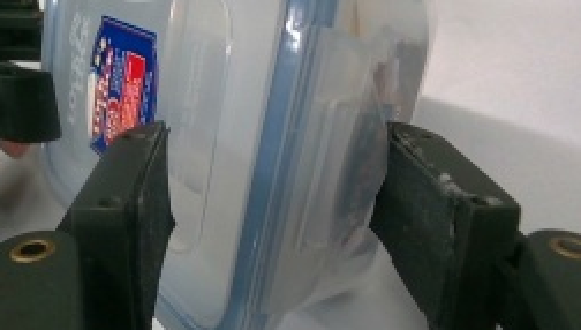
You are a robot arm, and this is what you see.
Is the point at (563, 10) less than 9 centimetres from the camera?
nope
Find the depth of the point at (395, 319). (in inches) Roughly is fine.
~5 inches
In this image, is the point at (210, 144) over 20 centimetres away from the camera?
nope
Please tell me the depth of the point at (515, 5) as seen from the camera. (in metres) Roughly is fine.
~0.14 metres
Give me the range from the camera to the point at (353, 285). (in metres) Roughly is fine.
~0.13 metres
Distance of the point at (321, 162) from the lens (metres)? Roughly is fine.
~0.09 metres
